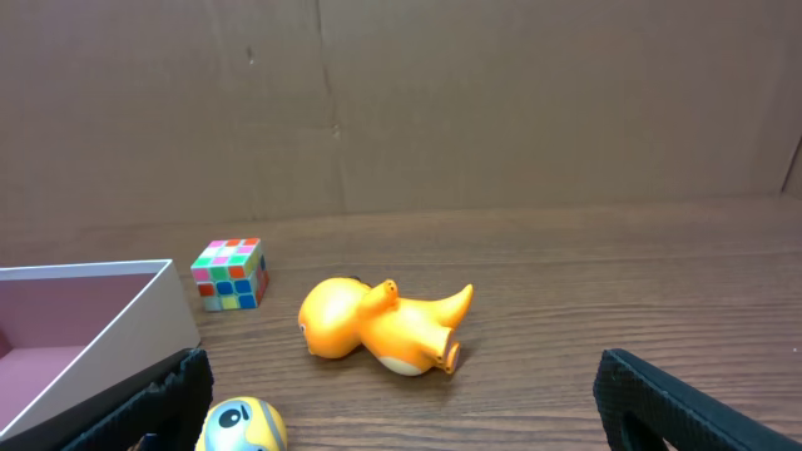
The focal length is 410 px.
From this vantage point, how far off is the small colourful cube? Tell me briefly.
About 414 millimeters from the camera.
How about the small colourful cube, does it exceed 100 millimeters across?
No.
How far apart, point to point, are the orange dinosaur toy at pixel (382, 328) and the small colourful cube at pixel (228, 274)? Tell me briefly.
The distance is about 192 millimeters.
